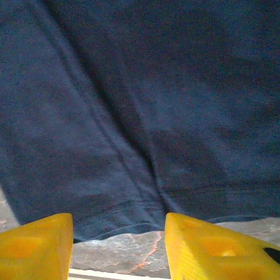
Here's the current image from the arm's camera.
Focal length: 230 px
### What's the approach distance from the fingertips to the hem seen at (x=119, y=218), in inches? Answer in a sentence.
Counting only the direction the gripper points, the hem seen at (x=119, y=218) is ahead of the jaw tips by 3.2 inches.

